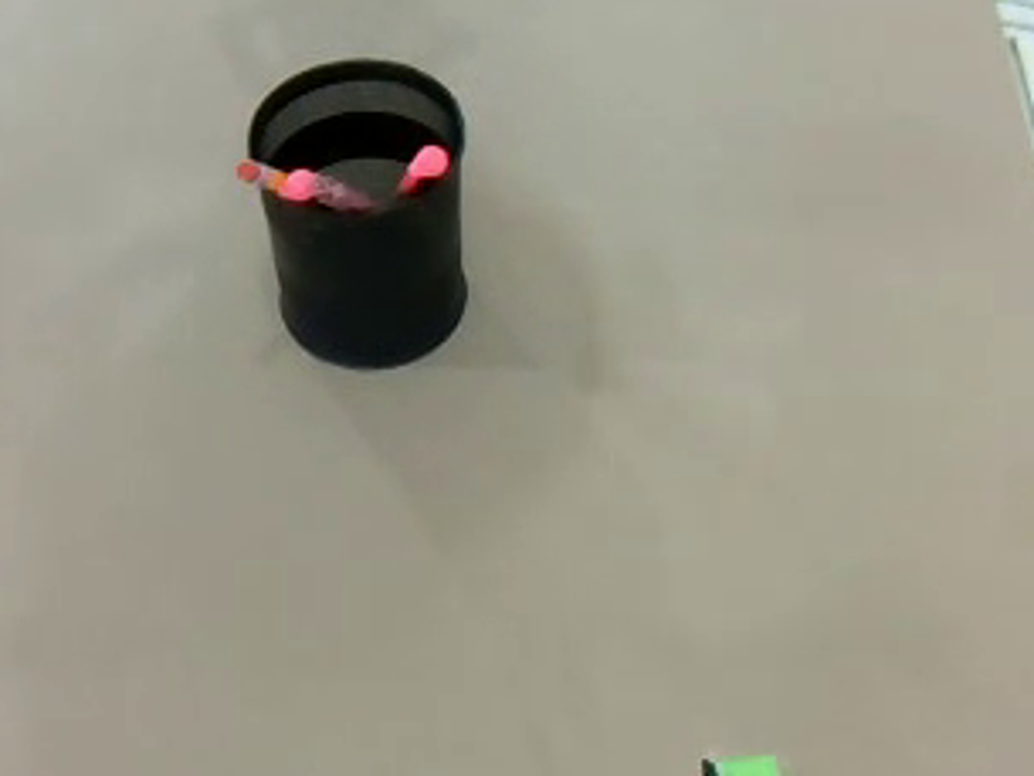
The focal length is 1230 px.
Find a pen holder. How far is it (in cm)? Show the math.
Location: (367, 279)
Edges: (354, 62), (360, 367)
Apparent span = √((360 - 354)² + (367 - 62)²) = 305 px
Physical span ≈ 12.6 cm
Distance from the camera = focal length · physical span / apparent span = 1230 · 12.6 / 305 = 50.8 cm
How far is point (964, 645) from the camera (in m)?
0.44
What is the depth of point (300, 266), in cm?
47.1
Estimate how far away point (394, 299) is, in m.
0.48
